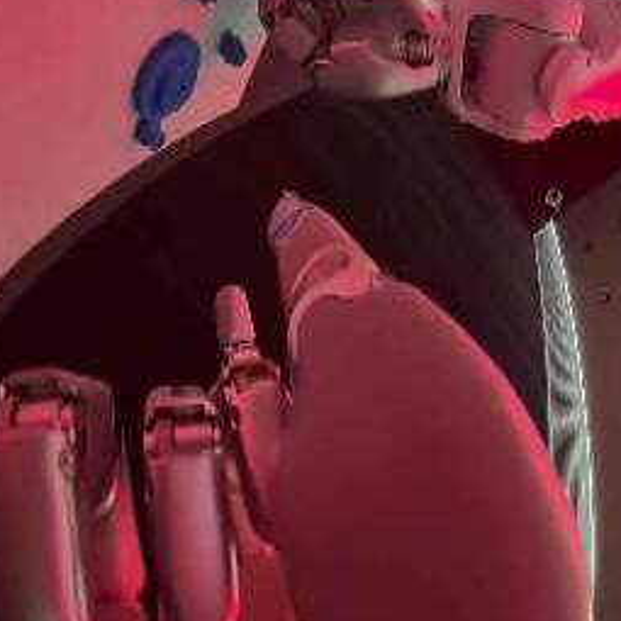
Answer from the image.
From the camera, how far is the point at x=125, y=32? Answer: 0.158m
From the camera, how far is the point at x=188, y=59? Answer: 0.212m
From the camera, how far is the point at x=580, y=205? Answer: 2.075m
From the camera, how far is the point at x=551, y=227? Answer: 2.203m
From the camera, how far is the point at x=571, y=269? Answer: 1.815m
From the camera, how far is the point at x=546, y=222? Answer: 2.296m
